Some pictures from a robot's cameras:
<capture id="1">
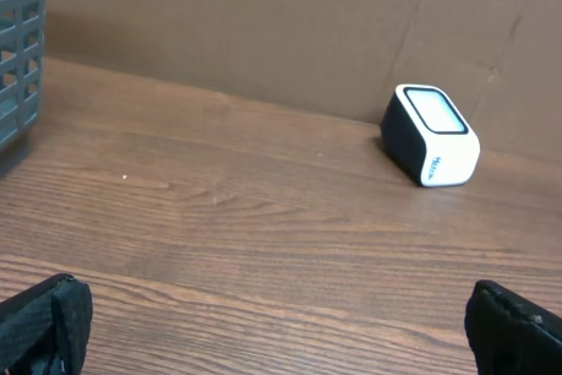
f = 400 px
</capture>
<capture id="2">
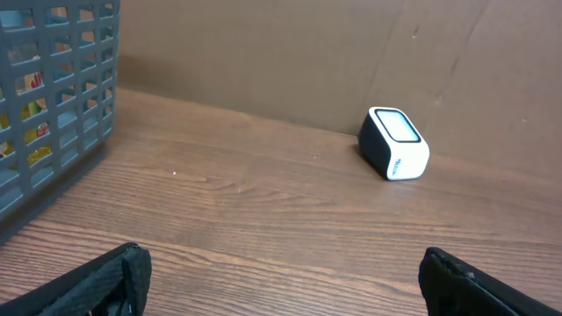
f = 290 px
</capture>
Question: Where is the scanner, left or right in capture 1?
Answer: right

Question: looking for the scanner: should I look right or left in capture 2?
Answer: right

